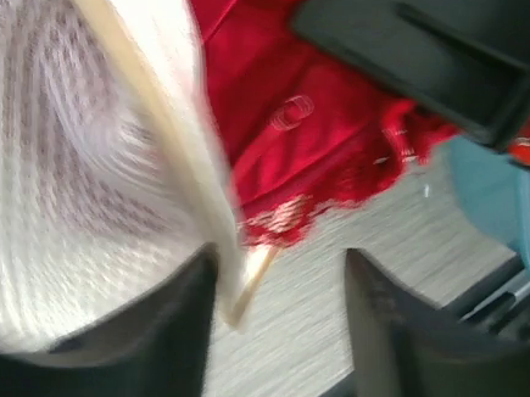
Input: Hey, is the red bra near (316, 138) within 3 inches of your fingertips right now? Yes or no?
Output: yes
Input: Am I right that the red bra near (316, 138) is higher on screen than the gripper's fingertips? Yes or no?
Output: yes
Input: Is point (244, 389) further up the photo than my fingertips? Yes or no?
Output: no
